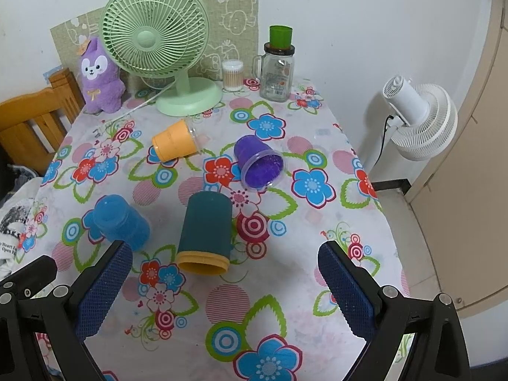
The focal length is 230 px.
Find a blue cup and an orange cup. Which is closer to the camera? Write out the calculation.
Blue cup: at (123, 222), depth ≈ 26.9 cm
Orange cup: at (175, 140), depth ≈ 39.2 cm
Depths: 26.9 < 39.2
Answer: blue cup
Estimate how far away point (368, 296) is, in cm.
6.3
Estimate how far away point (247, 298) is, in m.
0.270
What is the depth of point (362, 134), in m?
0.823
